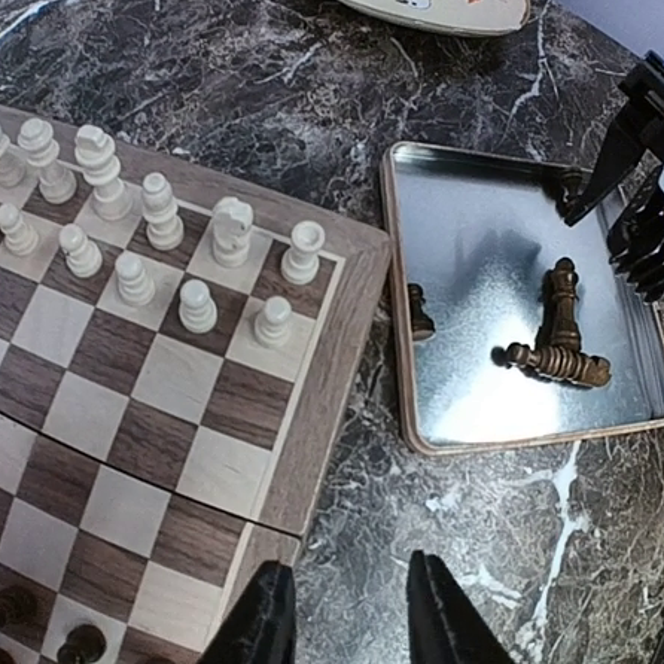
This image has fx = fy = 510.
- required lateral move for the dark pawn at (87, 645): Left.
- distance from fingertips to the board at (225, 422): 11.6 cm.
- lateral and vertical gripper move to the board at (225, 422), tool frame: Left 4.9 cm and down 3.4 cm.
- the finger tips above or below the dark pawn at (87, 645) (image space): Above.
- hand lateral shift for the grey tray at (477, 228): Right 7.4 cm.
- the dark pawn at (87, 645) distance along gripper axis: 2.0 cm.
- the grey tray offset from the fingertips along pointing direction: 21.4 cm.
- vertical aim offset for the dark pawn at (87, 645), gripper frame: Down 8.8 cm.
